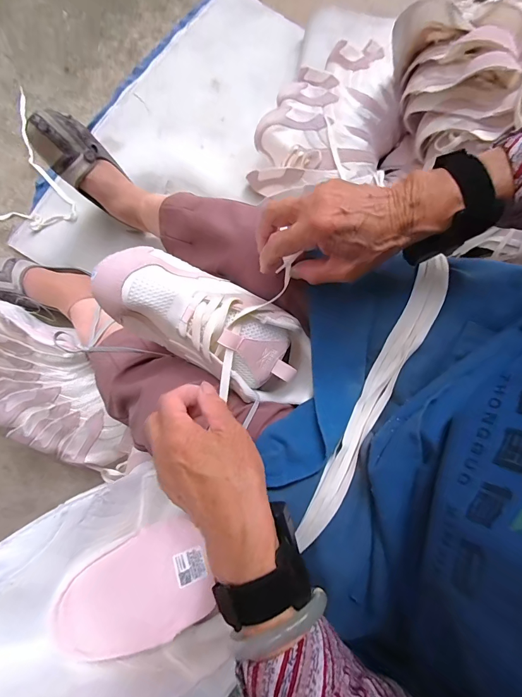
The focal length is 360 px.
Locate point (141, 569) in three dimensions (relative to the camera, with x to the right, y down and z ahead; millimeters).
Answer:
(-99, 183, 297)

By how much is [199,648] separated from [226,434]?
0.179m

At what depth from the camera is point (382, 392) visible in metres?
0.365

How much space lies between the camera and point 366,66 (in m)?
0.669

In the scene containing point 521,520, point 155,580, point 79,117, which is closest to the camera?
point 521,520

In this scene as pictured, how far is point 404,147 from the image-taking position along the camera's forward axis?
2.240 feet

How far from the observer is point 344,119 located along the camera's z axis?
0.626 metres

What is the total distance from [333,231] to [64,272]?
541mm

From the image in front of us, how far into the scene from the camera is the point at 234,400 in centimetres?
36.4

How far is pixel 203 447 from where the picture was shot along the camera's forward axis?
24.5 centimetres

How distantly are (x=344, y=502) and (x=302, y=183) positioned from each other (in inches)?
20.85

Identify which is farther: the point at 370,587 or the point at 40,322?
the point at 40,322

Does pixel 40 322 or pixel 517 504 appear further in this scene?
pixel 40 322

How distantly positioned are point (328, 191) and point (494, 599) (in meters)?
0.286

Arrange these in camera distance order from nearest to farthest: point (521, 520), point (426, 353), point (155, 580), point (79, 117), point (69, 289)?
point (521, 520), point (155, 580), point (426, 353), point (69, 289), point (79, 117)

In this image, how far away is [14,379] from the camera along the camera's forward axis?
525 millimetres

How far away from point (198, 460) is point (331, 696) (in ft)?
0.476

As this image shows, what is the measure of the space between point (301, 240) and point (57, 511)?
287 millimetres

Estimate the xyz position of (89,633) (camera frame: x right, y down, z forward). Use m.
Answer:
(-0.124, 0.205, 0.259)

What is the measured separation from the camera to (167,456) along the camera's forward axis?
0.822ft

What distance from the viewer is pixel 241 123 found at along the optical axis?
0.776 m

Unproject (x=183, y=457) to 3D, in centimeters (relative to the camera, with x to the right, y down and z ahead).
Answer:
(-5.3, 7.4, 24.5)

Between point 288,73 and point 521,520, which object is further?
point 288,73
